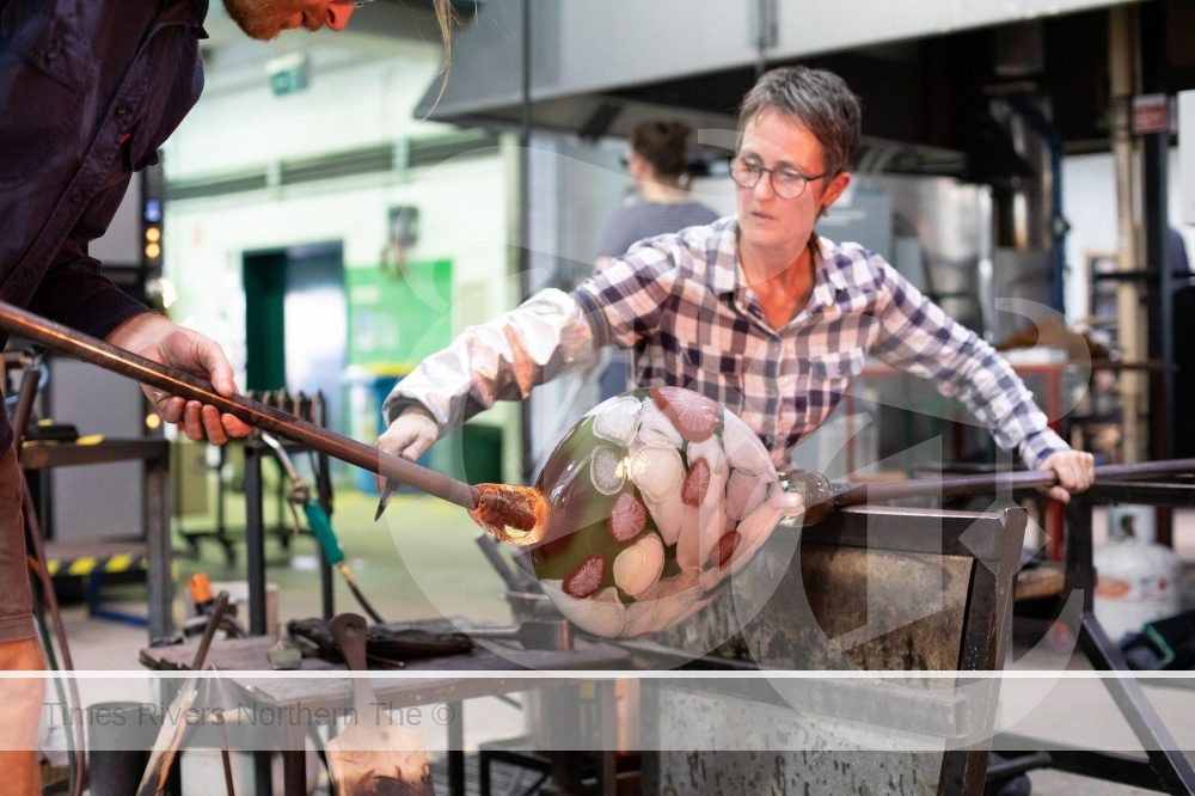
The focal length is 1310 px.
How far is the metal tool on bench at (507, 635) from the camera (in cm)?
227.3
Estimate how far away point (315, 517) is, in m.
2.637
